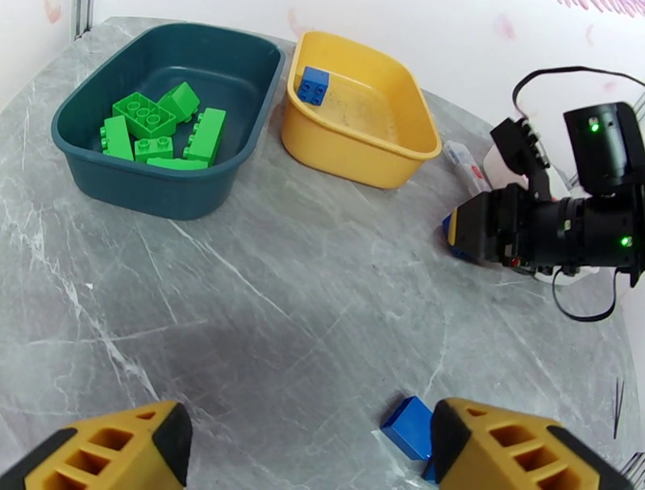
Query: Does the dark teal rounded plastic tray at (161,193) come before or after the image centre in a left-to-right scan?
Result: Before
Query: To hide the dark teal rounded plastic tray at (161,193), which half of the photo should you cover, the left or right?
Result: Left
